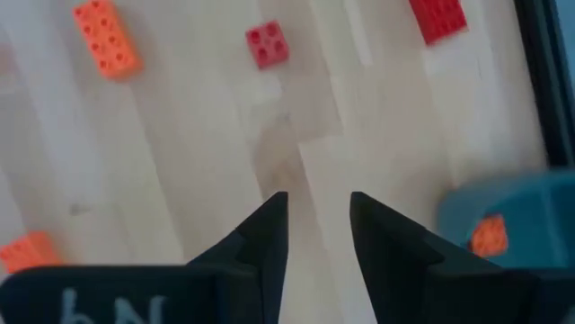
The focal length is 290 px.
Operator: Estimate how far from the lens pixel 524,201 is. Round it.
Robot: 0.30 m
Operator: From this vantage point, how far off is the grey-blue bin at pixel 530,211? Round it.
Robot: 0.30 m
Operator: What's the distance between the grey-blue bin at pixel 530,211 and pixel 411,162? Round it.
Robot: 0.14 m
Operator: Would you say pixel 487,173 sits under 0.1 m away from the camera? True or false?
Robot: False
